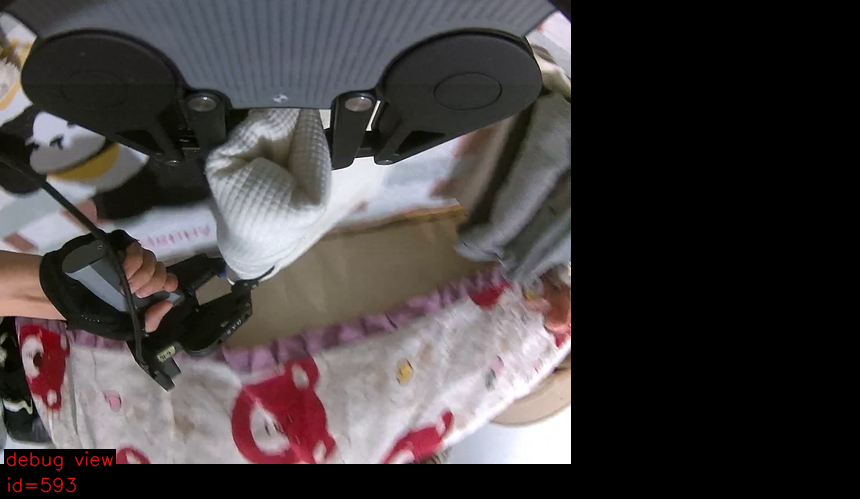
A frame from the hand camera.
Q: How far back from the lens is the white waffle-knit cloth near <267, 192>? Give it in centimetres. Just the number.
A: 9
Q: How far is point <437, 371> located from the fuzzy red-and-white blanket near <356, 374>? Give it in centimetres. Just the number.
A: 18
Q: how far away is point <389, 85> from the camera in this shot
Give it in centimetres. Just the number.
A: 5
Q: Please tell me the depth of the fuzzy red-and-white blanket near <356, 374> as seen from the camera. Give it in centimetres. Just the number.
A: 44
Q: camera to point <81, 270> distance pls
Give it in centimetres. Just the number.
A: 16
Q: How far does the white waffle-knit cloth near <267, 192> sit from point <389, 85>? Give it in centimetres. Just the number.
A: 5
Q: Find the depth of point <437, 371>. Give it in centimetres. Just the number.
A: 43
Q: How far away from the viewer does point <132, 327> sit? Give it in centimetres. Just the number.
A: 21
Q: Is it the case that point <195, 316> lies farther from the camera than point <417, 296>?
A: no
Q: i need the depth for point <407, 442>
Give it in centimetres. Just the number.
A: 40
